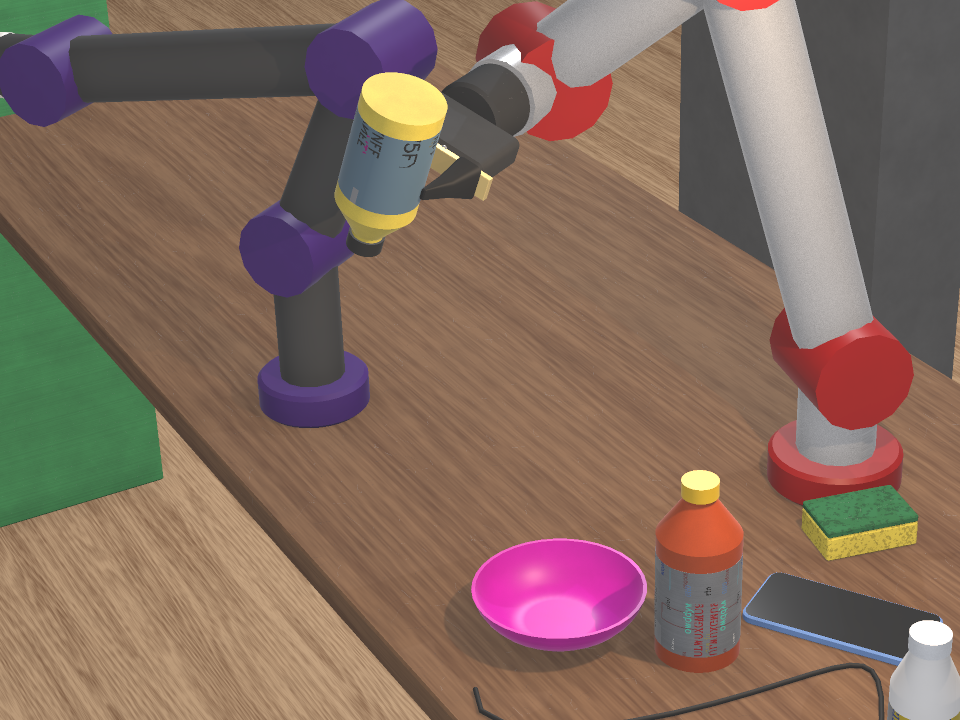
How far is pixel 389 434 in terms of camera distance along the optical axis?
204.2 centimetres

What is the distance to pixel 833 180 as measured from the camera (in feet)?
5.804

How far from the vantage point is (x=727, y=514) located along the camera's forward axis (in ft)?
5.443

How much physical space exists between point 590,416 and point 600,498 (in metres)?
0.150

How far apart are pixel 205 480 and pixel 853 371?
180.4cm

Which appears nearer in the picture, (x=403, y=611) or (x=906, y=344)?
(x=403, y=611)

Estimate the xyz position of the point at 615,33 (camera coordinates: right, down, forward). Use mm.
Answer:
(111, -268, 1738)

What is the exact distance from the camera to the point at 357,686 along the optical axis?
2.956 meters

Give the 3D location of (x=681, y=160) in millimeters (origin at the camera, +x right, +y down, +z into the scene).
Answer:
(319, -315, 3349)

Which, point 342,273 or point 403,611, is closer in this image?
point 403,611

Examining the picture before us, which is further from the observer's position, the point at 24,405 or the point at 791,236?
the point at 24,405

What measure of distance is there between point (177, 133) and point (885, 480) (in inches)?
47.29

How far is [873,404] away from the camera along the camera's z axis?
1.856 meters

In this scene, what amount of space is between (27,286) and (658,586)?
1.747 m

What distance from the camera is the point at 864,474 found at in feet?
6.183

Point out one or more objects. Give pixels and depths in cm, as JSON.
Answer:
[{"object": "bottle", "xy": [698, 579], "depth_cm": 165.2}, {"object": "sponge", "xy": [859, 522], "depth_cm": 182.5}]

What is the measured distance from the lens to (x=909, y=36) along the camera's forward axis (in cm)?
283.3

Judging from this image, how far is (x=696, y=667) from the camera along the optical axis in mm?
1692
